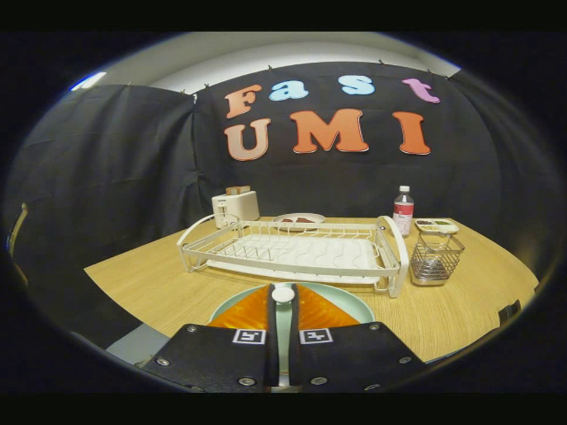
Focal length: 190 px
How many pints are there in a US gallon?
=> There are 8 pints in a US gallon.
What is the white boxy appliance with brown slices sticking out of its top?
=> It's a toaster.
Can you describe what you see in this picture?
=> Your gripper is holding a pale green plate in front of a wooden table with a white dish rack, a toaster, a bottle and a wire basket, with colourful letters on a black curtain behind.
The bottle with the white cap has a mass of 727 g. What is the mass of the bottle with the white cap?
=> 727 g
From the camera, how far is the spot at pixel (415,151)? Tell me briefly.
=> Somewhere near 659 millimetres.
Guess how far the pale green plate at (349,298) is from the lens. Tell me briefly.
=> 235 millimetres, roughly.
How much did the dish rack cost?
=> I can't tell its price from the photo.
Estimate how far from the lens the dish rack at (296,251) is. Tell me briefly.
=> About 469 millimetres from the camera.
